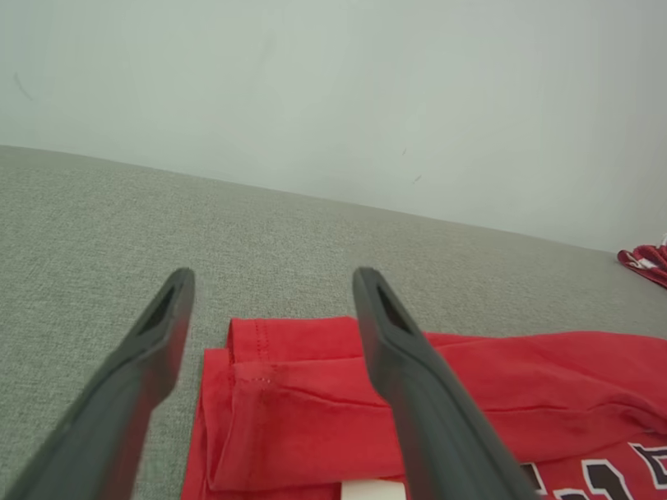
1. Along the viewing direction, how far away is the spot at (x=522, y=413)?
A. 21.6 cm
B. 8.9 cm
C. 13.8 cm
A
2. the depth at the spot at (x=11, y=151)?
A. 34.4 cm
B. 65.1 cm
A
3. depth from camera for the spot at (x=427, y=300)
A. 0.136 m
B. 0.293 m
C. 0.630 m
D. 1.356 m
B
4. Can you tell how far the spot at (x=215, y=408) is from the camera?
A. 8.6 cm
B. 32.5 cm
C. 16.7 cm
C
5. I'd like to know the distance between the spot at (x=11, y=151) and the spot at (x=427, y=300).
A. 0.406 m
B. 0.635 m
A
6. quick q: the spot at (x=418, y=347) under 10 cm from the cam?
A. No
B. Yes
B
